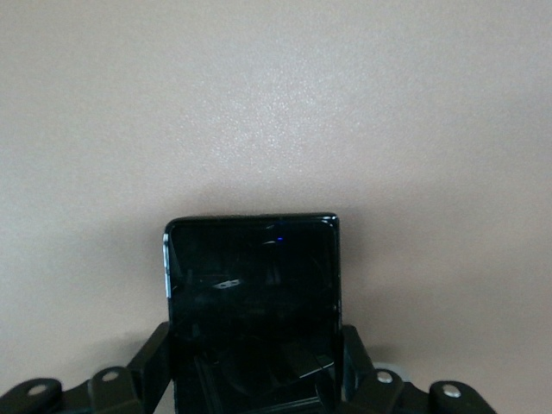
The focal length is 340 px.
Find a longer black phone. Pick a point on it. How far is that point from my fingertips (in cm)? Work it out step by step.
Where the fingertips would meet: at (257, 337), depth ≈ 16.4 cm
Longer black phone: at (254, 289), depth ≈ 13.4 cm
Forward = object depth - fingertip depth = 13.4 - 16.4 = -3.0 cm
Right of the fingertips ≈ 0.0 cm
Down from the fingertips ≈ -3.1 cm
Distance = √(forward² + right² + down²) = √((-3.0)² + 0.0² + (-3.1)²) = 4.3 cm
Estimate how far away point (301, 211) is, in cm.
14.3
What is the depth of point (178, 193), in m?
0.14
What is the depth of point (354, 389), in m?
0.12
